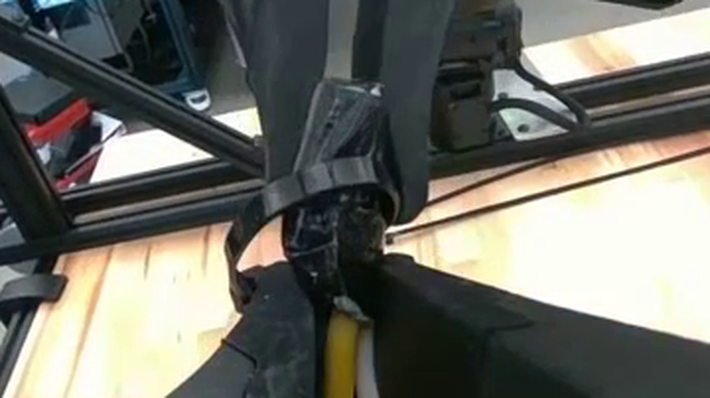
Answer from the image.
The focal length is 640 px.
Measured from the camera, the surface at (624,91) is 56 centimetres away.
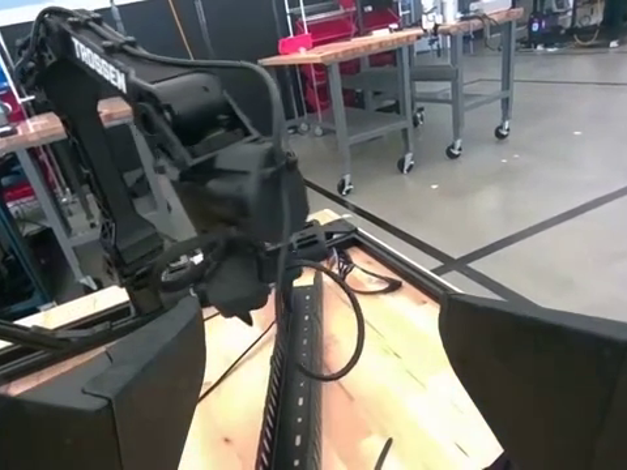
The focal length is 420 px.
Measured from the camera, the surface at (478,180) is 299 centimetres away.
